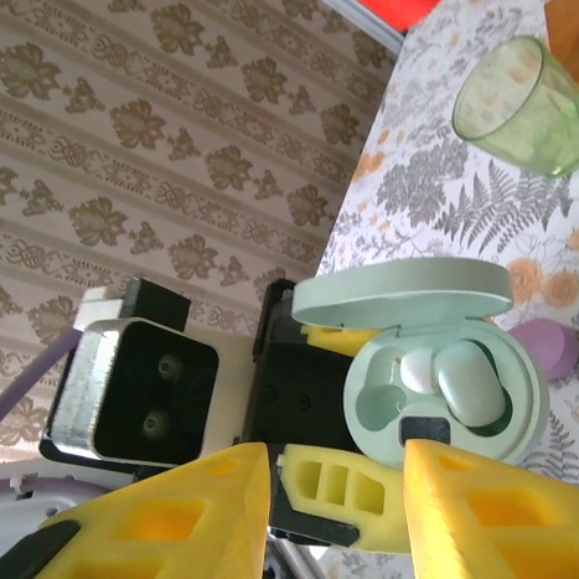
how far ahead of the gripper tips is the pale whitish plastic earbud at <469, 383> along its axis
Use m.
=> It's 0.027 metres.
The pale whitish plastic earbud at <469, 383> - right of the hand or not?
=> Yes.
